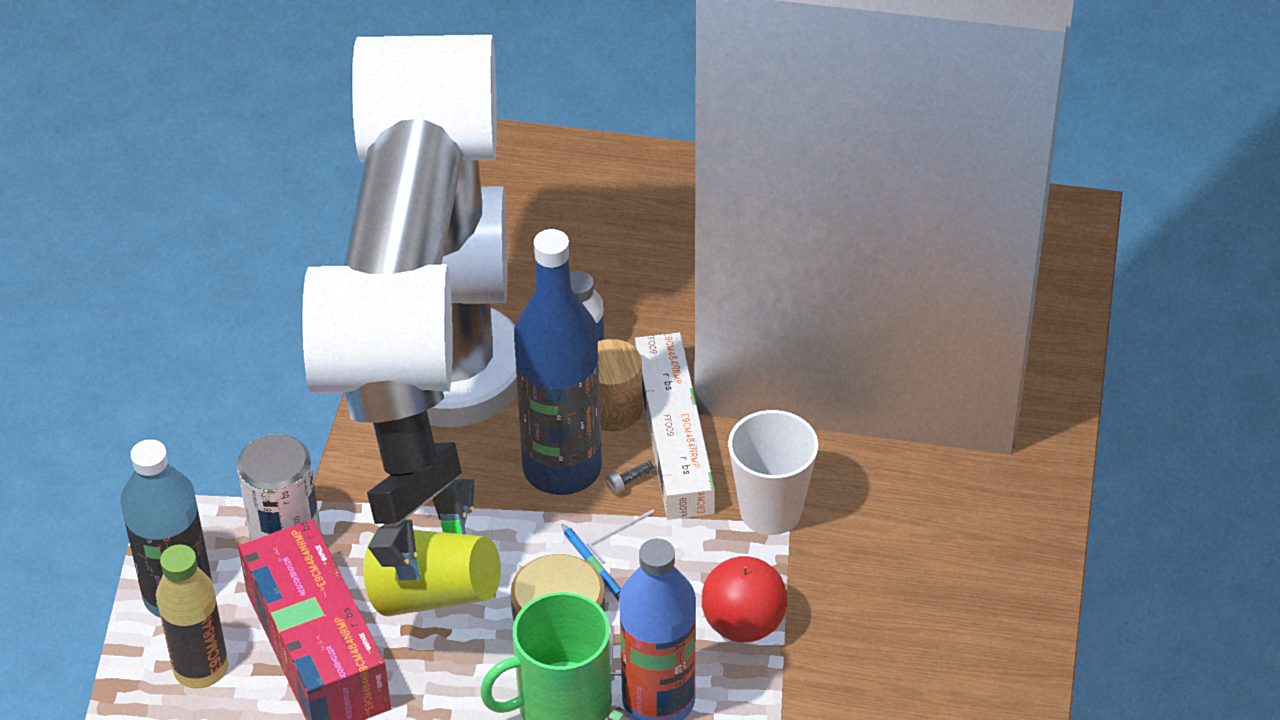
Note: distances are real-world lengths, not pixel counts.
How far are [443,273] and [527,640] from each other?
340 millimetres

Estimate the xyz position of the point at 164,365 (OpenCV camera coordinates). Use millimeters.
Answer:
(-636, 7, 3825)

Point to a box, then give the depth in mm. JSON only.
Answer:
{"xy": [314, 625], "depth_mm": 2508}

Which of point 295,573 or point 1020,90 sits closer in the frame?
point 1020,90

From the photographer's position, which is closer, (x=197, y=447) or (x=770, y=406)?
(x=770, y=406)

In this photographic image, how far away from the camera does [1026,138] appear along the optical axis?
242.8cm

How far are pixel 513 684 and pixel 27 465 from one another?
135.2cm

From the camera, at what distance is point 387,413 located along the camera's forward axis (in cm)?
242.5

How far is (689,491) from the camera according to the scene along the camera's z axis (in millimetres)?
2651

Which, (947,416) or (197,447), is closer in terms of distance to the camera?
(947,416)

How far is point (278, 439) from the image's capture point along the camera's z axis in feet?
8.491

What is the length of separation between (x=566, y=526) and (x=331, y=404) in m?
1.165

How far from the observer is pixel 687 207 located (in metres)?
2.958

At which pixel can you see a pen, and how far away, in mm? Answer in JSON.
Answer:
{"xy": [591, 560], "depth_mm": 2634}

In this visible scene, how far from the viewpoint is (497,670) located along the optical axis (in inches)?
96.66

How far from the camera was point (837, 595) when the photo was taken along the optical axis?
8.578 feet

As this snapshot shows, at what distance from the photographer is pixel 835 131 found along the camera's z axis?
2462 mm

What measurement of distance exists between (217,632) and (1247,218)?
196.0cm

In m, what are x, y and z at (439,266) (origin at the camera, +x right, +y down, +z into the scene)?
(-0.171, -0.080, 2.436)
